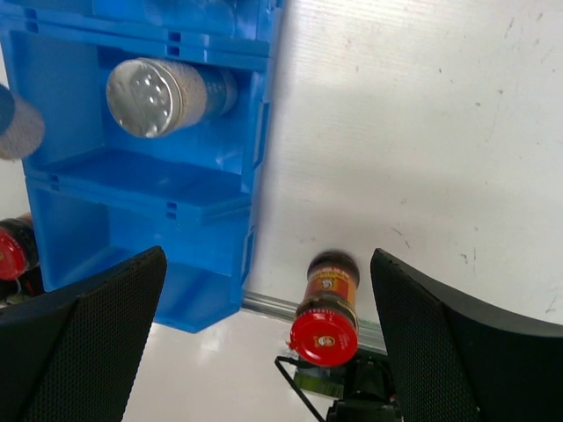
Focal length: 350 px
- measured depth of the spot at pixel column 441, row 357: 8.3 centimeters
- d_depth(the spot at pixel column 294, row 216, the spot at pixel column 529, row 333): 38.1 centimeters
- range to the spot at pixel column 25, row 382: 6.9 centimeters
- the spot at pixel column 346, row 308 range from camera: 34.3 centimeters
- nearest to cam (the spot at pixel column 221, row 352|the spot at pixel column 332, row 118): The spot at pixel column 332, row 118
